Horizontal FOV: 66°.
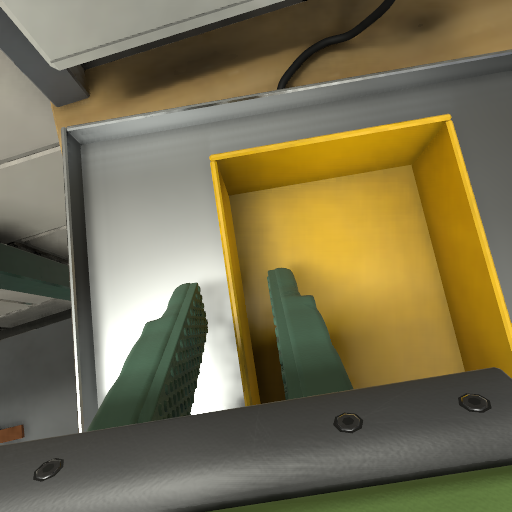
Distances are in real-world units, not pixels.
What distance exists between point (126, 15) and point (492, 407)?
0.858 feet

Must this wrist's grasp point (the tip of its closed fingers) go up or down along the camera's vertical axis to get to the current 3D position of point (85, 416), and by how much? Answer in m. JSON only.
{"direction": "down", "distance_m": 0.058}

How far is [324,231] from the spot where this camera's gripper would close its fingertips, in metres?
0.066

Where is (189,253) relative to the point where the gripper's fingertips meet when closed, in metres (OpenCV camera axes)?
(-0.028, -0.022, 0.036)

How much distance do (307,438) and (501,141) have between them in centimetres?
22.8

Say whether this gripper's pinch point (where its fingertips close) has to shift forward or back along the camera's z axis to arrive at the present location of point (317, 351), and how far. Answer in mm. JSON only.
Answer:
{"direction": "back", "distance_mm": 78}

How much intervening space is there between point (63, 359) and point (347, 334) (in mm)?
955

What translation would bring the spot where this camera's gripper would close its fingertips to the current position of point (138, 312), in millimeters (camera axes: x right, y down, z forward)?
(-56, 11, 31)

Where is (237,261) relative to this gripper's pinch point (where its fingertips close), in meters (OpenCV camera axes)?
(-0.001, -0.018, 0.020)

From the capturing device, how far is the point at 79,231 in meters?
0.218

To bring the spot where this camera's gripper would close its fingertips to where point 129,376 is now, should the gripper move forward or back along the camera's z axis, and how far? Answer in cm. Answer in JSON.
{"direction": "back", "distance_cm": 7.4}

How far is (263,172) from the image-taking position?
7.86 inches

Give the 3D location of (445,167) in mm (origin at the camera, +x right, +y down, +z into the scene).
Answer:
(88, -41, 183)

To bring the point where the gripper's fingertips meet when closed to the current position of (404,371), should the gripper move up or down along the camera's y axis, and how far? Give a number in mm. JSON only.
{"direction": "down", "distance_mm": 38}

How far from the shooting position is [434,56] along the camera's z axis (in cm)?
31.9

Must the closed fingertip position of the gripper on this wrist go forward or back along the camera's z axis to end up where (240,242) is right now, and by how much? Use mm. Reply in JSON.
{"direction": "forward", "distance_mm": 33}

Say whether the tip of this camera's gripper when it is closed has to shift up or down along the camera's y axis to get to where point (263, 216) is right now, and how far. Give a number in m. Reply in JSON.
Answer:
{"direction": "up", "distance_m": 0.042}

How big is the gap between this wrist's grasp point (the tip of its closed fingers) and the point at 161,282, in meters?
0.056

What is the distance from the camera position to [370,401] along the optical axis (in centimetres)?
6.9

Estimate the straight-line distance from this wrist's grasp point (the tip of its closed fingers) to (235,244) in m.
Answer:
0.038
